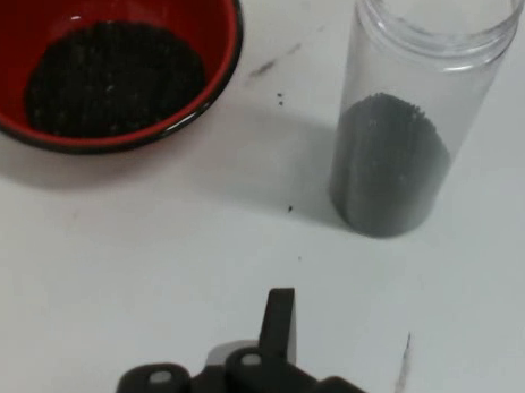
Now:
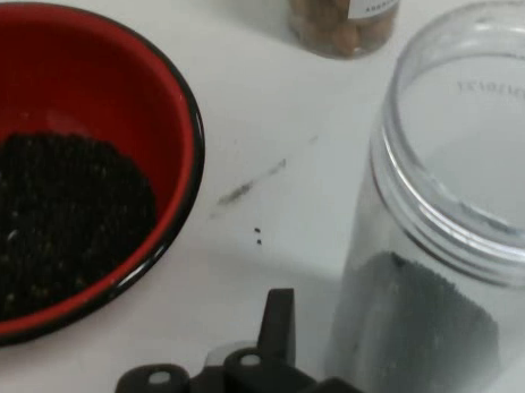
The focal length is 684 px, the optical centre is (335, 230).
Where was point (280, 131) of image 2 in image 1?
[296, 22]
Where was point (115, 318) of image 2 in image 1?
[180, 153]
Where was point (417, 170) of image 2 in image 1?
[378, 1]
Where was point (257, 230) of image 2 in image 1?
[279, 95]
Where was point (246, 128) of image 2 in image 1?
[270, 20]
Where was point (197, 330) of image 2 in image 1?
[239, 162]
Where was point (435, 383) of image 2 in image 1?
[399, 168]
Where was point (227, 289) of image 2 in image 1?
[259, 135]
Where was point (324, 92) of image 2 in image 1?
out of view
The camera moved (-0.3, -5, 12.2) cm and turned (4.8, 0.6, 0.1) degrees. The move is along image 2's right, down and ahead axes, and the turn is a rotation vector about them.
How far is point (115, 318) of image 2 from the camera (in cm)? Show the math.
In image 1: (180, 153)
Lens distortion: small
Without the rotation = (180, 153) rotated by (-4.8, -0.6, -0.1) degrees = (173, 211)
Shift in y = 211 - 318 = -107 px
Pixels from centre = 211 - 230 = -19 px
Depth = (focal length * move down - pixels from centre * move ahead) / shift = (684 * (-5) - (-19) * 12.2) / (-107) = (-3420 - (-231.8)) / (-107) = -3188.2 / (-107) = 29.8 cm
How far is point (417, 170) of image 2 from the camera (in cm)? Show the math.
In image 1: (378, 1)
Lens distortion: small
Without the rotation = (378, 1) rotated by (-4.8, -0.6, -0.1) degrees = (370, 63)
Shift in y = 63 - 170 = -107 px
Pixels from centre = 63 - 230 = -167 px
Depth = (focal length * move down - pixels from centre * move ahead) / shift = (684 * (-5) - (-167) * 12.2) / (-107) = (-3420 - (-2037.4)) / (-107) = -1382.6 / (-107) = 12.9 cm
